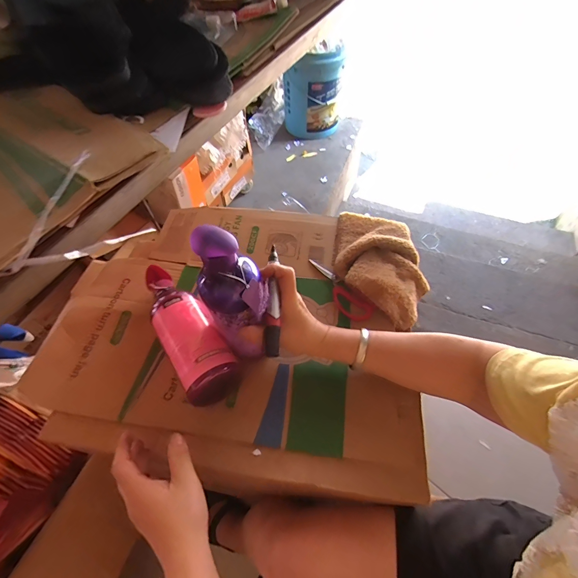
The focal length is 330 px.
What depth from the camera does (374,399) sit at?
44.2 centimetres

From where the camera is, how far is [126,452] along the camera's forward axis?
34.7 cm

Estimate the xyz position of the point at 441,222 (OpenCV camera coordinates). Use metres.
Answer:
(0.828, -0.361, 1.795)

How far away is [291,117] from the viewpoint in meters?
1.498

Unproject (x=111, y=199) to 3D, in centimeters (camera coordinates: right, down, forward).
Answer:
(-16.8, -8.5, 31.3)

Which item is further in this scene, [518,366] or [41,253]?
[518,366]

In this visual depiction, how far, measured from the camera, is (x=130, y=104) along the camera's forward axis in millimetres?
337

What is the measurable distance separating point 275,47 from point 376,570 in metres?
0.662

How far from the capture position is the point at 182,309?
46.0cm

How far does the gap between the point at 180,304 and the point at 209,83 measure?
27.5 centimetres

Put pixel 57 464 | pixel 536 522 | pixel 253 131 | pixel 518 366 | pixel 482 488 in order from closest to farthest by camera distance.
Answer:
pixel 518 366 → pixel 536 522 → pixel 57 464 → pixel 482 488 → pixel 253 131

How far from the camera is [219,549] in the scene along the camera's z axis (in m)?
0.689

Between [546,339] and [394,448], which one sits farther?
[546,339]

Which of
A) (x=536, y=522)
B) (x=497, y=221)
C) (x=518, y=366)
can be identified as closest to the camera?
(x=518, y=366)

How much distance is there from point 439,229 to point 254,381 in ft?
4.356

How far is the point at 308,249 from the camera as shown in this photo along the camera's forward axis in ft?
1.963

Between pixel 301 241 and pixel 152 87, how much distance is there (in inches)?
13.03

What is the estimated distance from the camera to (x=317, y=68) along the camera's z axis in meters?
1.259

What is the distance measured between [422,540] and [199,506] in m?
0.271

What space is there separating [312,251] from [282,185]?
2.949ft

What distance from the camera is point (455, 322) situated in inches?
42.97

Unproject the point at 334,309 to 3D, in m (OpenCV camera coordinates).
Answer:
(0.073, 0.033, 0.526)

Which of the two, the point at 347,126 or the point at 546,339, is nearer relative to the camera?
the point at 546,339
